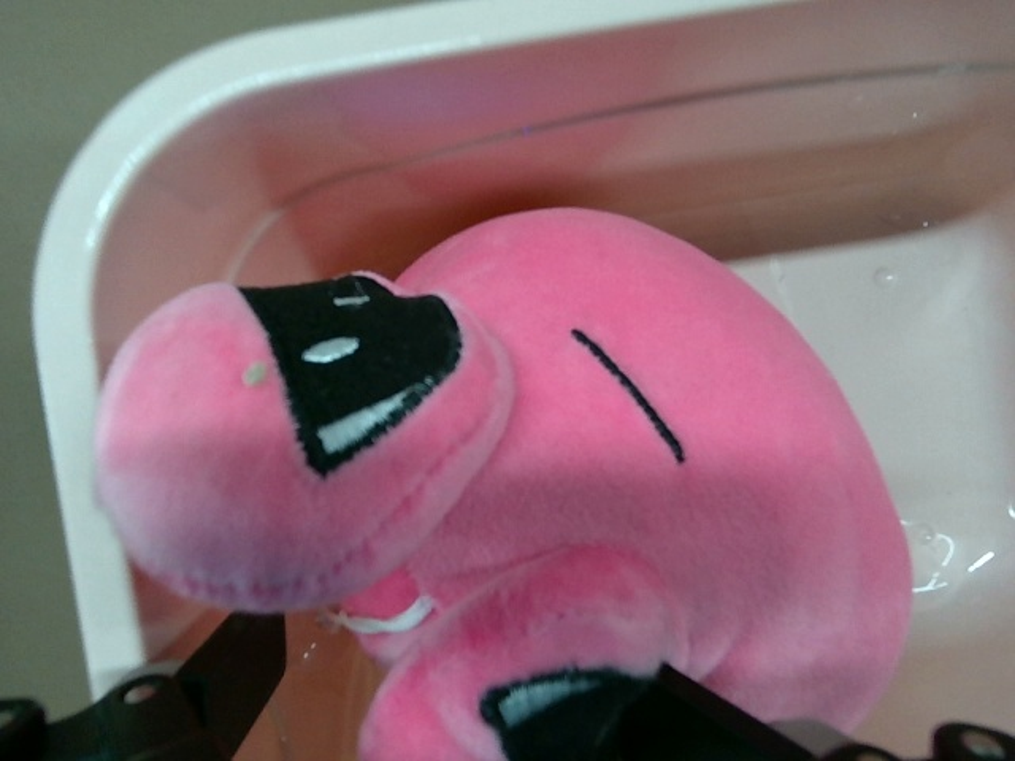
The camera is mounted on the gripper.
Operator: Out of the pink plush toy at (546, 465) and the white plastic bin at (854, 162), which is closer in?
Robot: the pink plush toy
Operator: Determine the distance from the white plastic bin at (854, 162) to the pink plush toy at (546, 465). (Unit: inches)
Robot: 7 in
